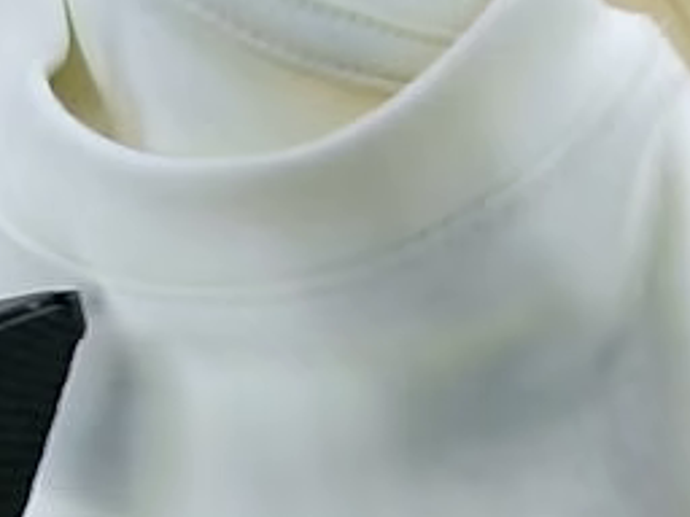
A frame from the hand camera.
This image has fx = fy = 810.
Query: Where in the image do you see the thicker stitched collar, and how far from the camera (in inches)?
Result: (322,249), 3.8 inches
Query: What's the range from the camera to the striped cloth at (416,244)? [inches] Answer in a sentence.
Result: I'd need a view that shows the striped cloth, and this one doesn't.
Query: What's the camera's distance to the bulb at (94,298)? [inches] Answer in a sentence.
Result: I can't see the bulb here.
Query: Give the depth of pixel (22,292) relative to the camera. [inches] Answer in a sentence.
Result: The camera is 5.0 inches from pixel (22,292).
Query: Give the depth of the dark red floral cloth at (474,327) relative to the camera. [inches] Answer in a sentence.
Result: I don't see the dark red floral cloth anywhere in the frame.
